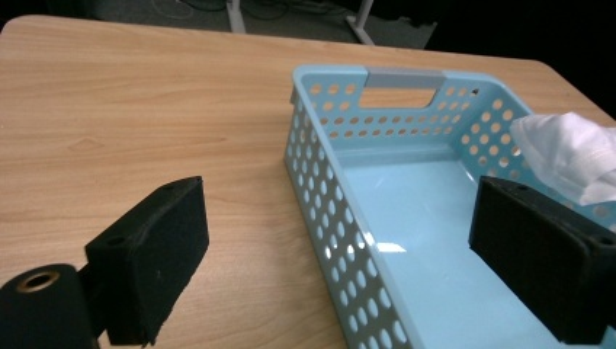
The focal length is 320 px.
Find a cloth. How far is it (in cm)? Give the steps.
Position in the image: (567, 147)
Opposite edges: (562, 115), (562, 195)
Apparent span = 195 - 115 = 80 px
True span ≈ 5.7 cm
Distance from the camera = focal length · true span / apparent span = 320 · 5.7 / 80 = 22.8 cm
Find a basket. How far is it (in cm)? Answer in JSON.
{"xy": [388, 163], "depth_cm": 30.7}
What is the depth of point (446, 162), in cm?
33.0
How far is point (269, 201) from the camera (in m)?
0.247
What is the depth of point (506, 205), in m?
0.081
